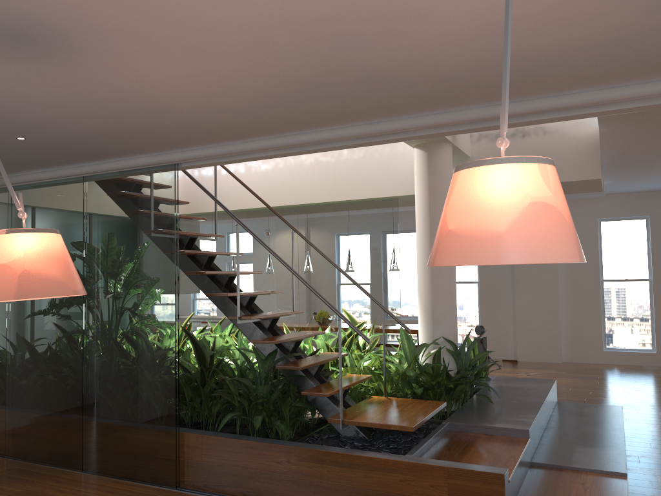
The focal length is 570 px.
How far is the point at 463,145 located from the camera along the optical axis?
5215 mm

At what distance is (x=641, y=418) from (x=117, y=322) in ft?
16.4

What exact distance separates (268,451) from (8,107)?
2.52 metres

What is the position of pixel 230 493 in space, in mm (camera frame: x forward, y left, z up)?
(3847, 670, -1646)

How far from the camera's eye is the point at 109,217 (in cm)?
435

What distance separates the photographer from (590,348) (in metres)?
9.25

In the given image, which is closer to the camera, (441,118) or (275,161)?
(441,118)

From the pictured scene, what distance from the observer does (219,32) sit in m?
2.09

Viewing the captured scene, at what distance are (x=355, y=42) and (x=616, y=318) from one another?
8516mm

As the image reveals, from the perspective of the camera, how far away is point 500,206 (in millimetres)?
1216

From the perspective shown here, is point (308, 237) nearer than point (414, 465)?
No

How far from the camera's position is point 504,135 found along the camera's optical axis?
4.43 ft

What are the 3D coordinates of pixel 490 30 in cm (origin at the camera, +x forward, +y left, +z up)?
(211, -59, 80)

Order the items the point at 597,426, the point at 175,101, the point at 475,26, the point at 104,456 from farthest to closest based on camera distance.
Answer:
the point at 597,426 → the point at 104,456 → the point at 175,101 → the point at 475,26

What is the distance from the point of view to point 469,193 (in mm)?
1267

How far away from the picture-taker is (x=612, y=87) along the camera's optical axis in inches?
109

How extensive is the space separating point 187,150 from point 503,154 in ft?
9.69

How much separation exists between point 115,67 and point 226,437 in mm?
2563

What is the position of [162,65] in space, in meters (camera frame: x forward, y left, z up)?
(2.40, 0.70, 0.76)

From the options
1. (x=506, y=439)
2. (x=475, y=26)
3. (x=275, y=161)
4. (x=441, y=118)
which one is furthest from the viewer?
(x=275, y=161)

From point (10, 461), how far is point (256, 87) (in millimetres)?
3924

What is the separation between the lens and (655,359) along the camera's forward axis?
348 inches

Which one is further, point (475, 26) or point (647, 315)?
point (647, 315)
